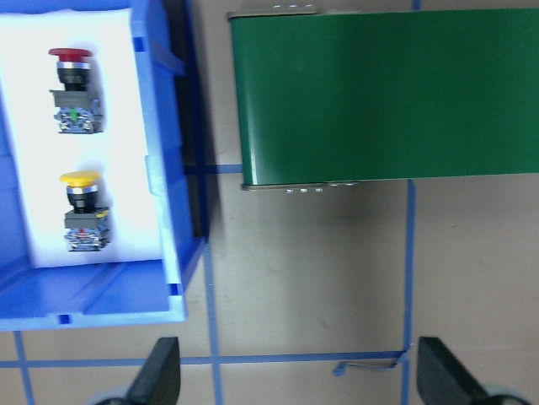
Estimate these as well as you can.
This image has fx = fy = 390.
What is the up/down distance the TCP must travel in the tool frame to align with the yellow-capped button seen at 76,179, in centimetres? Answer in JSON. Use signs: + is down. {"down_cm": -5.7}
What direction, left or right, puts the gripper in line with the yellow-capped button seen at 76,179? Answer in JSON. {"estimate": "left"}
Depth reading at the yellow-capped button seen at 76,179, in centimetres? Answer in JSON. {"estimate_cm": 39.8}
